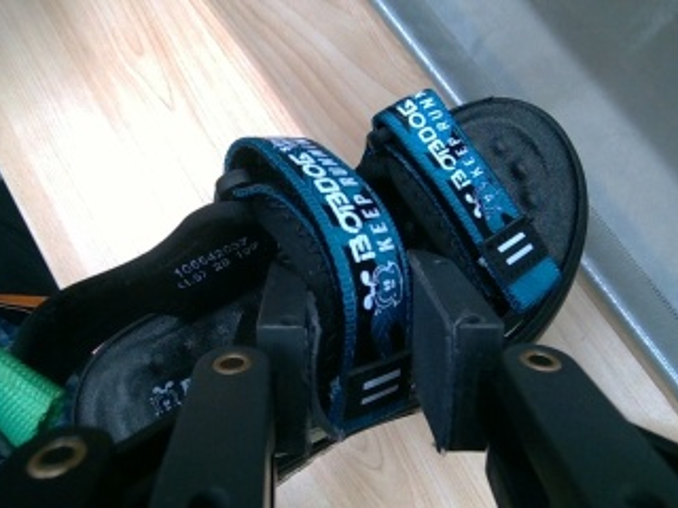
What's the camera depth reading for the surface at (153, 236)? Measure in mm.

Somewhere near 293 mm.

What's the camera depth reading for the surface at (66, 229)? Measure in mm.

Somewhere near 298 mm.

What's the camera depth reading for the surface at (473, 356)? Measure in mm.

Somewhere near 71 mm.

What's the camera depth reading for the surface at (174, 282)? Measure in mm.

Somewhere near 112 mm.

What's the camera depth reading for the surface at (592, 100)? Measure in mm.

Somewhere near 285 mm.

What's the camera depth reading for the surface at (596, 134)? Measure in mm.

Somewhere near 282 mm.

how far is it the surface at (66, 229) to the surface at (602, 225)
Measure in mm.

About 335 mm.

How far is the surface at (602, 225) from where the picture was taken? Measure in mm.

Roughly 274 mm.

